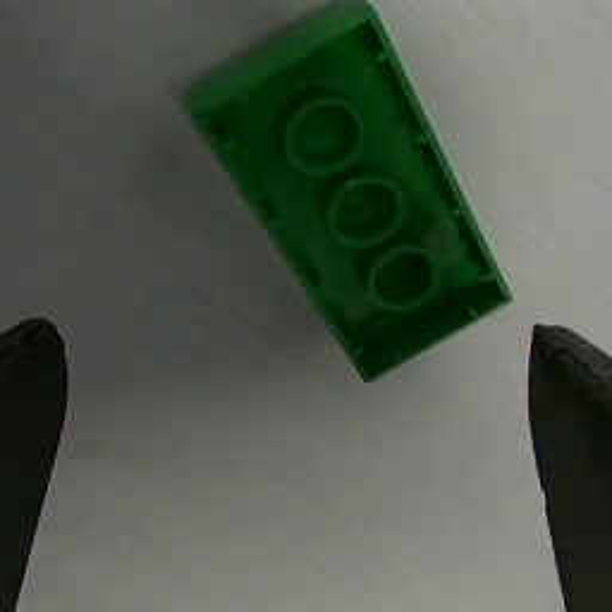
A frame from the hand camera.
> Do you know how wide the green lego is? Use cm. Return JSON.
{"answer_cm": 3.2}
